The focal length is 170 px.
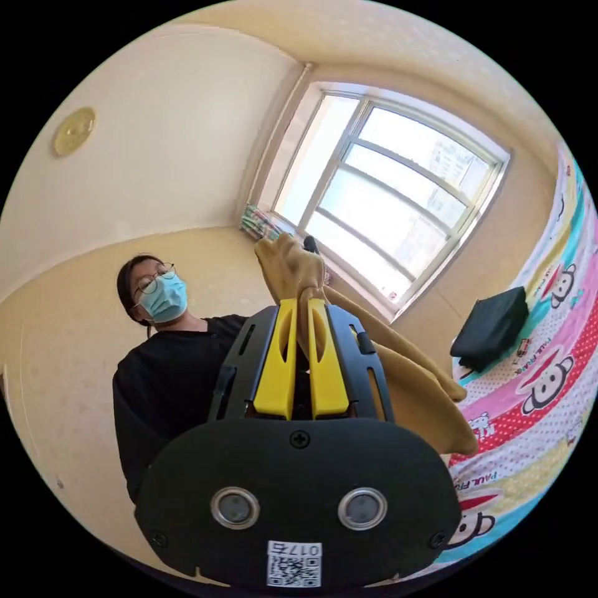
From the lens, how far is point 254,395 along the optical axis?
6.2cm

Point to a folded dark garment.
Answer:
(492,327)

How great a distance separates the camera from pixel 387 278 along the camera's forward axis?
4.336 feet

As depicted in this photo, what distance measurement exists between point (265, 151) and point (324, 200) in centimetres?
83.0

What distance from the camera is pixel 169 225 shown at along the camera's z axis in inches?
53.34

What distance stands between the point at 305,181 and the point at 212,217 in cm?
108.0

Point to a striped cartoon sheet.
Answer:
[535, 398]

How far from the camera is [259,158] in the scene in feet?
4.66

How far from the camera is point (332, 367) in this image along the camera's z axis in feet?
0.24

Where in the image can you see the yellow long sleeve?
(405,380)

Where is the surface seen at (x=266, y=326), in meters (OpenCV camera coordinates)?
(-0.018, 0.011, 0.094)

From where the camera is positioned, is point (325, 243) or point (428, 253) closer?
point (428, 253)

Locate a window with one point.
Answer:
[398, 205]

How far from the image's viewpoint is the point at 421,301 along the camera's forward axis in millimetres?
1049

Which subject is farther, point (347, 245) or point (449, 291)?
point (347, 245)

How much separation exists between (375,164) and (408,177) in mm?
286

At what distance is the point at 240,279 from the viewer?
1.40 metres

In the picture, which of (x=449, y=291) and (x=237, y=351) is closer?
(x=237, y=351)

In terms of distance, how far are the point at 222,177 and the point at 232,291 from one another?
118.6 centimetres

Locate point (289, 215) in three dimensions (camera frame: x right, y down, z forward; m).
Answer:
(-0.109, -1.001, 1.780)

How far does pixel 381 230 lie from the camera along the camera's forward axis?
122.5 cm
